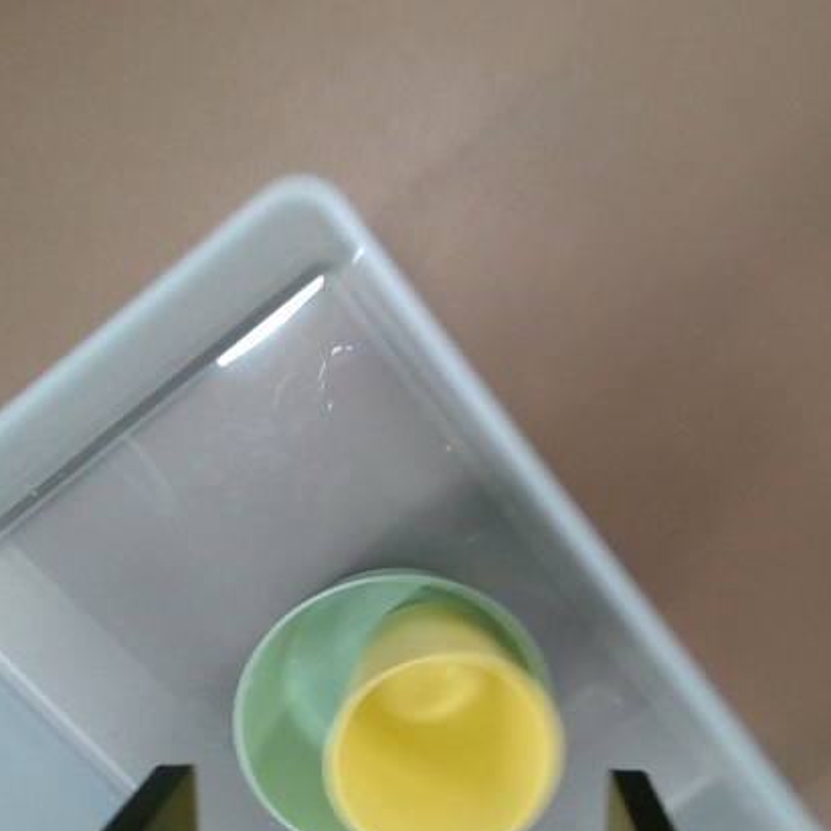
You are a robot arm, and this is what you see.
**Question:** Give the along-axis distance from the fingertip plane to the yellow cup near (443, 743).
**Answer:** Approximately 14.0 centimetres.

**Question:** How much left-right adjustment before the fingers are lined up with the yellow cup near (443, 743)?
**Answer:** Right: 0.6 centimetres.

